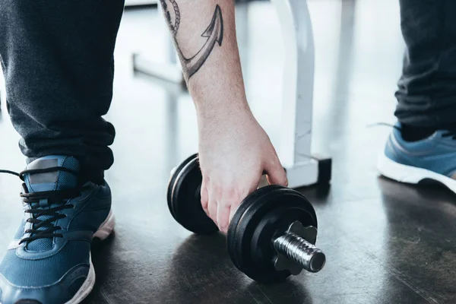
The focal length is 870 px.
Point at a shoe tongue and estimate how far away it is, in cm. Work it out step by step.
Position in the image: (49, 185)
Edges: (35, 251), (57, 156)
Apparent size = √((57 - 35)² + (251 - 156)²) = 98 px
Actual size ≈ 15.6 cm
Distance from the camera = focal length × actual size / apparent size = 870 × 15.6 / 98 = 138.5 cm
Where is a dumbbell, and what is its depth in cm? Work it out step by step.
Position in the image: (254, 226)
Edges: (169, 186), (325, 261)
Apparent size = √((325 - 169)² + (261 - 186)²) = 173 px
Actual size ≈ 25.9 cm
Distance from the camera = focal length × actual size / apparent size = 870 × 25.9 / 173 = 130.2 cm
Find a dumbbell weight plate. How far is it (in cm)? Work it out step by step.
Position in the image: (264, 229)
Edges: (242, 271), (289, 188)
Apparent size = √((289 - 242)² + (271 - 188)²) = 95 px
Actual size ≈ 14.1 cm
Distance from the camera = focal length × actual size / apparent size = 870 × 14.1 / 95 = 129.1 cm
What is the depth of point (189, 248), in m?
1.51
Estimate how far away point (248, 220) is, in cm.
127.4
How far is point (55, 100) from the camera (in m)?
1.39
